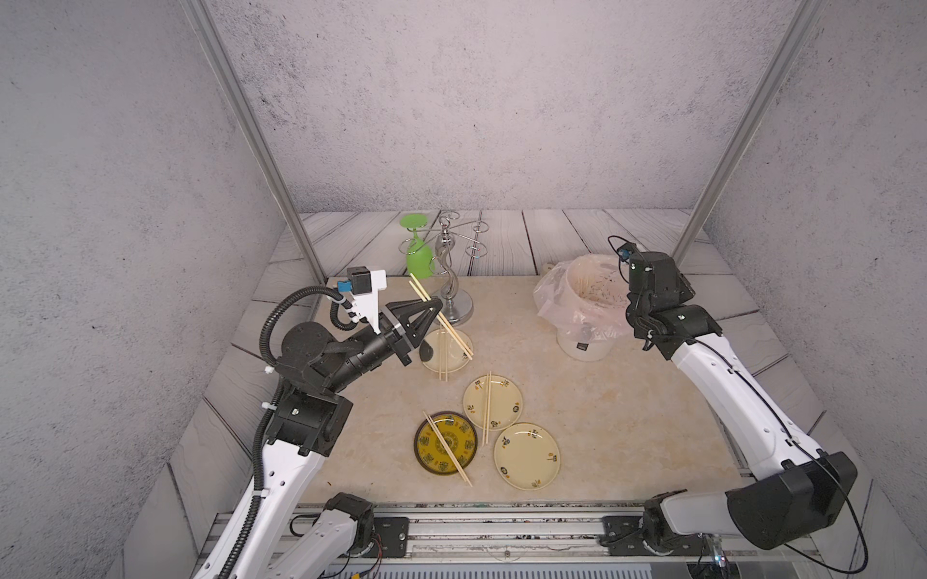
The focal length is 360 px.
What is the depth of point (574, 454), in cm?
85.9
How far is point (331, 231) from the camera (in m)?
1.136
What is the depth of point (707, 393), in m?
0.492
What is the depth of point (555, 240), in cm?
116.2
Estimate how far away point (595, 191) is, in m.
1.035
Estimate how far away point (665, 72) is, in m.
0.812
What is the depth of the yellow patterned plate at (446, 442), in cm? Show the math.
Opposite edges: (423, 420), (468, 465)
Real span ≈ 15.2 cm
Apparent span = sqrt((468 - 423)^2 + (465 - 420)^2) = 64 px
Depth = focal length * real span / apparent span = 360 * 15.2 / 64 = 85.5 cm
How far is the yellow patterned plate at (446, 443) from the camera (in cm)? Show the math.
Opposite edges: (423, 465), (468, 421)
Real span ≈ 14.4 cm
Apparent span = sqrt((468 - 423)^2 + (465 - 421)^2) = 63 px
Depth = focal length * real span / apparent span = 360 * 14.4 / 63 = 82.3 cm
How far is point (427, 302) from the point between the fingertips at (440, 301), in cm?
2.4
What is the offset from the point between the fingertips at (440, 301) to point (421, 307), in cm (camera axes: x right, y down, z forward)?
-2.6, 0.9, -2.2
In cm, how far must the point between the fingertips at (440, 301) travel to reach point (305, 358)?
21.1
